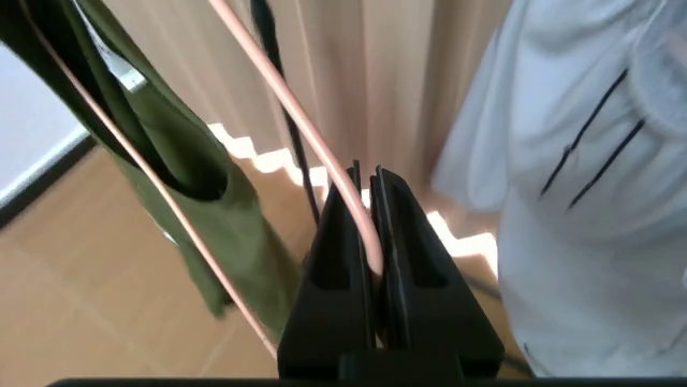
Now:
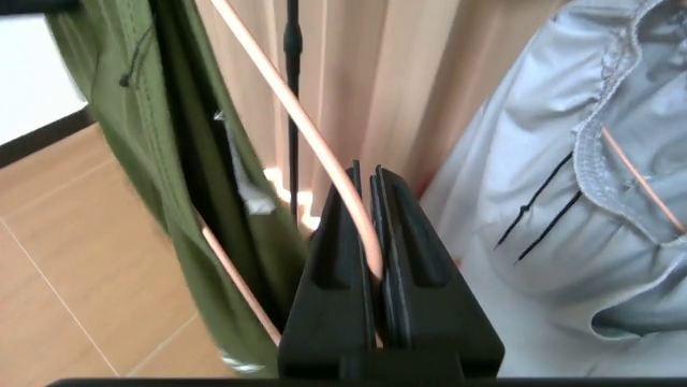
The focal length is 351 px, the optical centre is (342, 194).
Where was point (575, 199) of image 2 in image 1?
[637, 128]
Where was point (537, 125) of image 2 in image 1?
[568, 48]
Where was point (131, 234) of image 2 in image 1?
[159, 252]
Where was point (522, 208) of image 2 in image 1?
[566, 148]
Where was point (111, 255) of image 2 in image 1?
[146, 276]
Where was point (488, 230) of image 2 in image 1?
[527, 178]
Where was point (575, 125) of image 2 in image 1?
[624, 36]
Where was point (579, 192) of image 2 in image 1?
[641, 120]
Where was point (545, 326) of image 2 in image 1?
[616, 276]
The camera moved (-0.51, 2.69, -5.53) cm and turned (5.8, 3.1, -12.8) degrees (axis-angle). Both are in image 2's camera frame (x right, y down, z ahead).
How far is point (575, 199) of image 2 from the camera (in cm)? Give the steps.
Match in image 1: (637, 128)
Lens distortion: small
With the camera's turn undone = (637, 128) rotated by (-5.8, -3.1, 12.8) degrees = (608, 227)
Disparity in x = 608 - 575 = 33 px
Pixels from centre = 608 - 342 = 266 px
Depth = (focal length * move right - pixels from centre * move ahead) / disparity = (351 * (-0.51) - 266 * (-5.53)) / 33 = (-179.01 - (-1470.98)) / 33 = 1291.97 / 33 = 39.2 cm
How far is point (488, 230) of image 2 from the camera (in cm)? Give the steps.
Match in image 1: (527, 178)
Lens distortion: small
With the camera's turn undone = (527, 178) rotated by (-5.8, -3.1, 12.8) degrees = (500, 252)
Disparity in y = 252 - 230 = 22 px
Pixels from centre = 252 - 194 = 58 px
Depth = (focal length * move down - pixels from centre * move ahead) / disparity = (351 * 2.69 - 58 * (-5.53)) / 22 = (944.19 - (-320.74)) / 22 = 1264.93 / 22 = 57.5 cm
